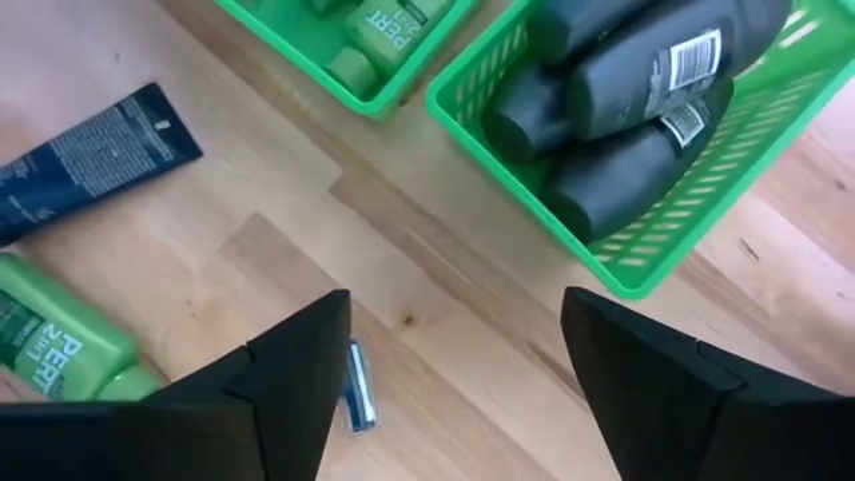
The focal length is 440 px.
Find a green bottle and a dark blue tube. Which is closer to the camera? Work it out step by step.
Green bottle: at (70, 354), depth ~ 18.5 cm
Dark blue tube: at (131, 142), depth ~ 21.2 cm
Depths: 18.5 < 21.2
Answer: green bottle
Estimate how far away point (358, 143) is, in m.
0.221
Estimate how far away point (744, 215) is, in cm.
22.1
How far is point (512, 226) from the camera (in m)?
0.218
